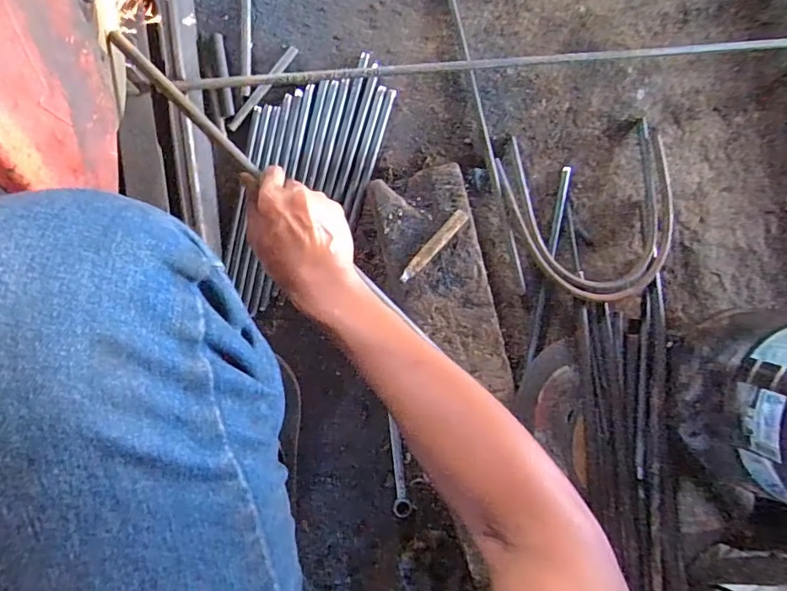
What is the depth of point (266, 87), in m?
0.639
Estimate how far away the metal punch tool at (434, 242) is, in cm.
61.0
